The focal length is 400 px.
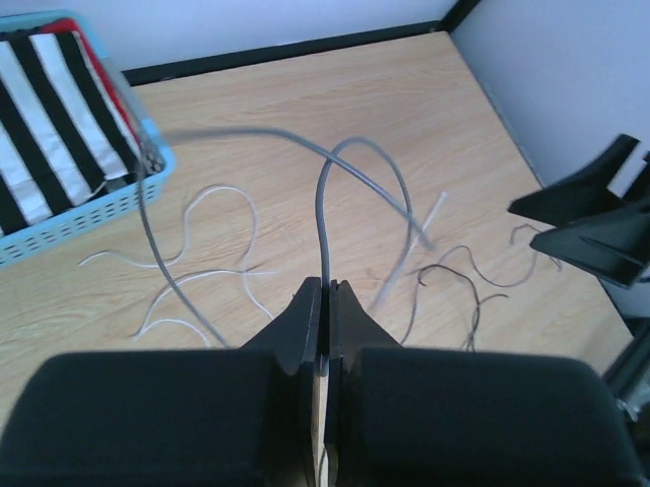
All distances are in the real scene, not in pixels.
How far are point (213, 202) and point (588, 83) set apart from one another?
687 millimetres

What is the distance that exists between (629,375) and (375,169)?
585mm

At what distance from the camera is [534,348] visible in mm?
634

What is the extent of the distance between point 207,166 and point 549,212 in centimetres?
39.9

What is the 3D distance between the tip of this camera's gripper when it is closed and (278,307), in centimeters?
34.8

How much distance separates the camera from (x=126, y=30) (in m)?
0.482

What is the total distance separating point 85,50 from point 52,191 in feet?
0.515

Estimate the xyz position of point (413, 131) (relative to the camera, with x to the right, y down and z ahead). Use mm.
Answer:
(151, -193, 678)

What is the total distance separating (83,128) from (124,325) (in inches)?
8.23

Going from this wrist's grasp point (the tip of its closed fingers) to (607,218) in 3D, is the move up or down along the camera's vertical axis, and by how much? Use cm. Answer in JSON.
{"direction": "up", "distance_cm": 3.8}

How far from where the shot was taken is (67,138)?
0.399m

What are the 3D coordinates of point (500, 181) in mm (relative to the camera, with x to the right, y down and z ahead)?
(320, -117, 727)

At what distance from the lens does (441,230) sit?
2.075ft

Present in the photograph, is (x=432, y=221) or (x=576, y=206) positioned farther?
(x=432, y=221)

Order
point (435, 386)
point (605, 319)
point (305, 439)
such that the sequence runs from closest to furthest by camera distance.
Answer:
1. point (435, 386)
2. point (305, 439)
3. point (605, 319)

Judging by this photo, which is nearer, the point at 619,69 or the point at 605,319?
the point at 619,69

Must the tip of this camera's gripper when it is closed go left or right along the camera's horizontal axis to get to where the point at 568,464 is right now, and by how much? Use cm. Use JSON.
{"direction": "right", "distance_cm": 2.4}

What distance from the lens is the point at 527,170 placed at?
769 millimetres

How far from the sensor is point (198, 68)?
1.839ft

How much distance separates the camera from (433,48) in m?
0.771

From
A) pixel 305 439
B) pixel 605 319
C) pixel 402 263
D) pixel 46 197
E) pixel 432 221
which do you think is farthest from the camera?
pixel 605 319

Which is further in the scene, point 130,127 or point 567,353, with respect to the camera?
point 567,353

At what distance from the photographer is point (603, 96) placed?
0.695 metres

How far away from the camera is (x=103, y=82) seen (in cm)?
41.3

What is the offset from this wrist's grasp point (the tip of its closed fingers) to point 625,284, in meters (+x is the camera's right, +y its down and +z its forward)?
(0.249, 0.015, 0.169)

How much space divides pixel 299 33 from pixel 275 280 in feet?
1.393

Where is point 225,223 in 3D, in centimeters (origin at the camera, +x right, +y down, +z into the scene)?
(-12.4, -2.6, 49.5)
